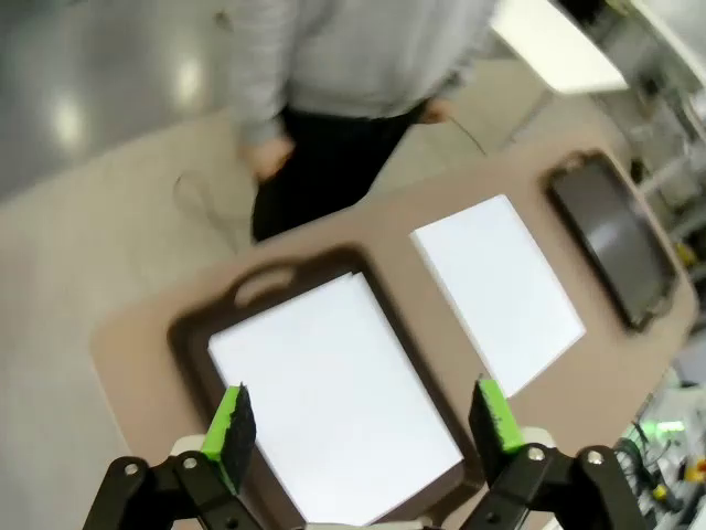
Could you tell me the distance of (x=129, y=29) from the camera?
5.937 feet

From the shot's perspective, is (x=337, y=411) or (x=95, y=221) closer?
(x=337, y=411)

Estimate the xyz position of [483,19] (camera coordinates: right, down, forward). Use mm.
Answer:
(223, -410, 551)

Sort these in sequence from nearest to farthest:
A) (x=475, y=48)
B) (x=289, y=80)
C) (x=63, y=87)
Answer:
1. (x=289, y=80)
2. (x=475, y=48)
3. (x=63, y=87)

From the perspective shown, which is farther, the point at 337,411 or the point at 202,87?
the point at 202,87

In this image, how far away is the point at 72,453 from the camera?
3.424 ft

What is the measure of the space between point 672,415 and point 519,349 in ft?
1.957

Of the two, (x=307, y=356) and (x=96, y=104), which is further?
(x=96, y=104)

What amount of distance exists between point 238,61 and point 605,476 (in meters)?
0.585

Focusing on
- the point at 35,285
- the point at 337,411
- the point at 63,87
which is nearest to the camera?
the point at 337,411

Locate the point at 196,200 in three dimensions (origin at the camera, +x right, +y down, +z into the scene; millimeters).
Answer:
(-620, -261, 1516)

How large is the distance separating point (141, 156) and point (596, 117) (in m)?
3.085

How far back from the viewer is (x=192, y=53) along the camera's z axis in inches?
71.74

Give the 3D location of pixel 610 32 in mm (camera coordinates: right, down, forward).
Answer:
(2477, -2210, 2736)

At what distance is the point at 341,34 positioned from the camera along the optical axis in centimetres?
48.0

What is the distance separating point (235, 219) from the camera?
1.525 metres

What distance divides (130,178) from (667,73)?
5.428m

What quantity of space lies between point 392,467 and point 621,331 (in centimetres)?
53.1

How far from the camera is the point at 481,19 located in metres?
0.547

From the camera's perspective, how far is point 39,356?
113.1cm

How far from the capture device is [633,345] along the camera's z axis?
0.647 m

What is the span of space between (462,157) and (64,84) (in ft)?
7.141

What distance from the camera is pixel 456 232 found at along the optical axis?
25.00 inches
